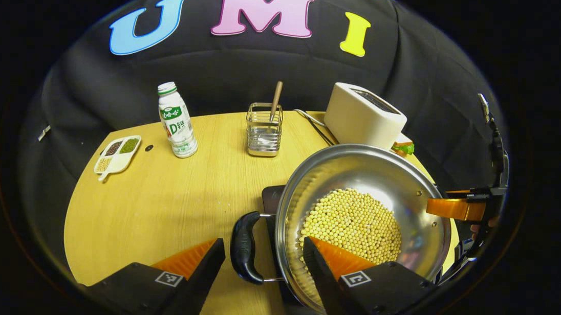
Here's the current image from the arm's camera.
1. Between the surface at (302,125) and the surface at (316,171), which is further from where the shot was taken?
That would be the surface at (302,125).
2. How far into the scene is the surface at (227,96), counting from the camera? Measure in inches. No need to be exact.
Maybe 22 in.
3. nearer the camera? the surface at (138,206) or the surface at (375,142)
The nearer one is the surface at (138,206).
4. How do the surface at (189,264) and the surface at (360,114) compare, which is closer to the camera?
Pretty sure it's the surface at (189,264).
5. Distance, the surface at (138,206) to the surface at (360,114)? Measure in inches. No need to be exact.
About 21 in.
